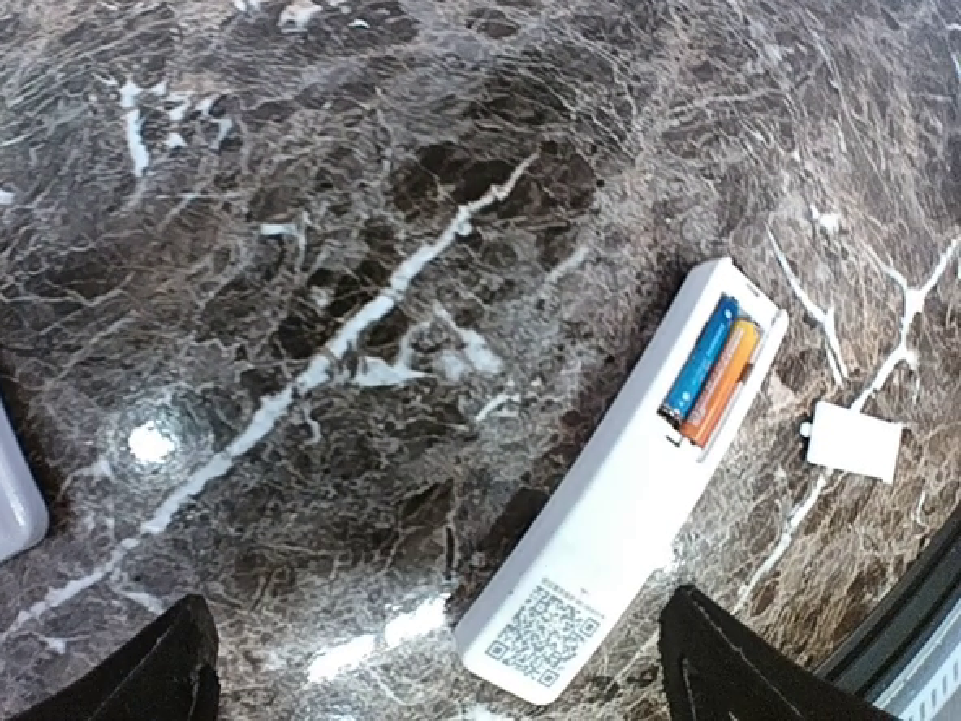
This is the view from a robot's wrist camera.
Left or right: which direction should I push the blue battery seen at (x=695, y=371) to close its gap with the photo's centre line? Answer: Left
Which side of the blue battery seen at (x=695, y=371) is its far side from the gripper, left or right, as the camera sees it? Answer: Right
